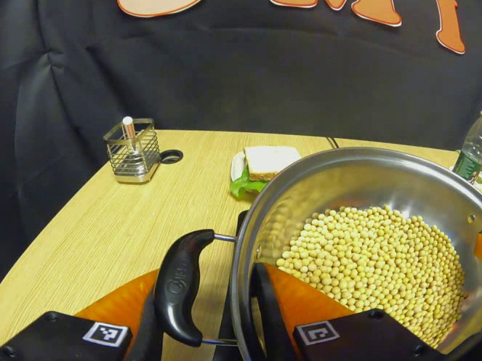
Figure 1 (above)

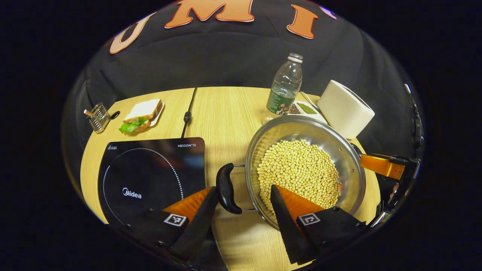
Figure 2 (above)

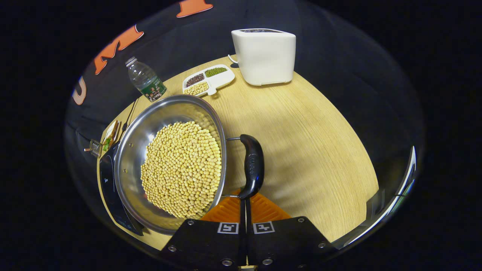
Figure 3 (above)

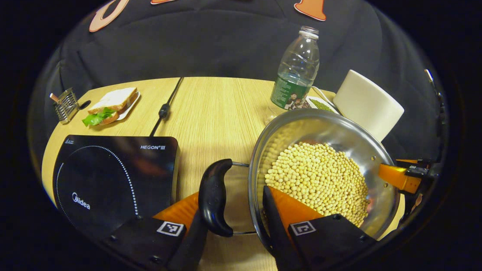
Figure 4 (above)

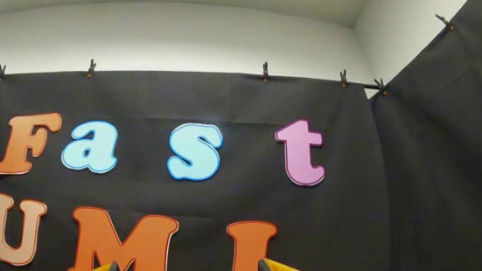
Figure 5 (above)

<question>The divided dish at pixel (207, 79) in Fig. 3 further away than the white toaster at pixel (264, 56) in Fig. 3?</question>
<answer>Yes.</answer>
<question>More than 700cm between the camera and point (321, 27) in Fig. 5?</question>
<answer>No.</answer>
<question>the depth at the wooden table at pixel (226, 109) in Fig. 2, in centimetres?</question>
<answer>35.5</answer>
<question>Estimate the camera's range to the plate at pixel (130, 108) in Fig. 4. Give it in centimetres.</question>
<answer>24.2</answer>
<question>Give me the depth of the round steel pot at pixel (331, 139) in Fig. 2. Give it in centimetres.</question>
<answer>23.3</answer>
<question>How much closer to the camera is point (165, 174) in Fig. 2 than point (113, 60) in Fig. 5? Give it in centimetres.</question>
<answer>175.6</answer>
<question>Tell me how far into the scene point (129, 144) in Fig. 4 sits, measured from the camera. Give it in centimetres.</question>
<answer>13.7</answer>
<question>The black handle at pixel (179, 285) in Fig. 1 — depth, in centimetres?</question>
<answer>10.2</answer>
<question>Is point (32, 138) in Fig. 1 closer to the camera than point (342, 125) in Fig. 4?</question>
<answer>No.</answer>
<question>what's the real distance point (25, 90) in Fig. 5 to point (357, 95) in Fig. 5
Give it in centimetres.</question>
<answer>141.5</answer>
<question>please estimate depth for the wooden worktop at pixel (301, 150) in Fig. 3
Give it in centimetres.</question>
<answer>17.6</answer>
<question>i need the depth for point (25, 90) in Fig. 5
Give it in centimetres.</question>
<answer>87.0</answer>
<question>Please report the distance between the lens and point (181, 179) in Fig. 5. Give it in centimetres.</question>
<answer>85.8</answer>
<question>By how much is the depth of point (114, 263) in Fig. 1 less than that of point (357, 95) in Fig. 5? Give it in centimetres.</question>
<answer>90.9</answer>
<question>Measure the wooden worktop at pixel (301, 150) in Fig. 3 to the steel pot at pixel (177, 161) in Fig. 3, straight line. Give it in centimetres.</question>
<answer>21.6</answer>
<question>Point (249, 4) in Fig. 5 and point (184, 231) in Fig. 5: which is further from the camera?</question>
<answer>point (249, 4) in Fig. 5</answer>
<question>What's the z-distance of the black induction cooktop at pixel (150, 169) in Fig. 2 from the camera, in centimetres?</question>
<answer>15.5</answer>
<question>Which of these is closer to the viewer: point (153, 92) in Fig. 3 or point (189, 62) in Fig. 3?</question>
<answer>point (153, 92) in Fig. 3</answer>
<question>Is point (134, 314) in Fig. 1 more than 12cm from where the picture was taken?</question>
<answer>No.</answer>
